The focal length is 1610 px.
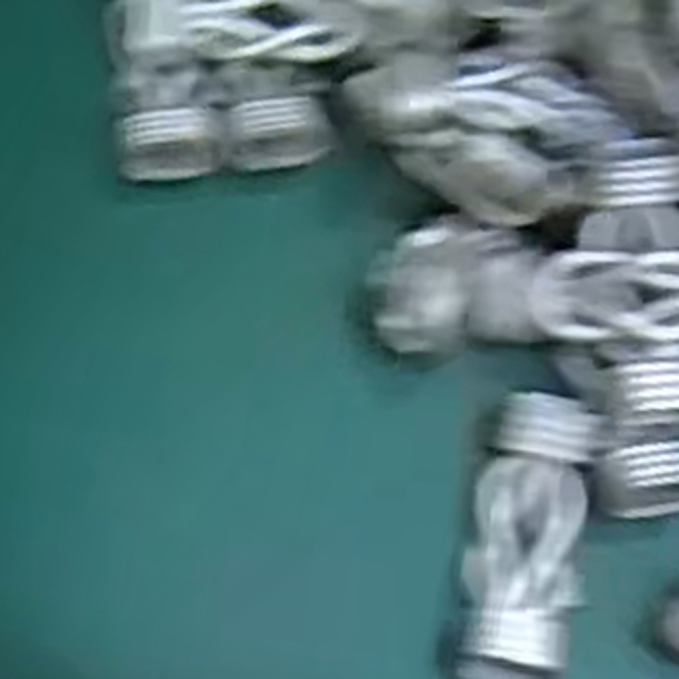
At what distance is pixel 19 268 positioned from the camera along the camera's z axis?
264 millimetres

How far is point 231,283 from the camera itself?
273 mm

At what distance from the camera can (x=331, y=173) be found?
0.276 metres

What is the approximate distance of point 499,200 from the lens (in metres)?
0.258

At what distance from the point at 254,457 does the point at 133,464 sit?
0.80 inches

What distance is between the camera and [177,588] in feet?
0.869

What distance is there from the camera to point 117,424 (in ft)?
0.872

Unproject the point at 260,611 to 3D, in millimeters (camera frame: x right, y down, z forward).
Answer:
(-13, 44, 267)

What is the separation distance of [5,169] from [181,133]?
0.032m

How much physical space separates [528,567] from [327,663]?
0.036 meters

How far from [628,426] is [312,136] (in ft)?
0.229

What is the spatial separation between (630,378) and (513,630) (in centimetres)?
4.4

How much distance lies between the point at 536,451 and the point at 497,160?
1.86 inches

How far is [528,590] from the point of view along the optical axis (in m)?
0.262

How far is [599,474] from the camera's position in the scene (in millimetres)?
266

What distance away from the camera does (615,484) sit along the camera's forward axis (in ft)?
0.863

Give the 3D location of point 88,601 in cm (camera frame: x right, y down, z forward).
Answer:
(-4.0, 4.2, 26.0)

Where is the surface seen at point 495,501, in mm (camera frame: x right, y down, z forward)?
(25, 26, 263)
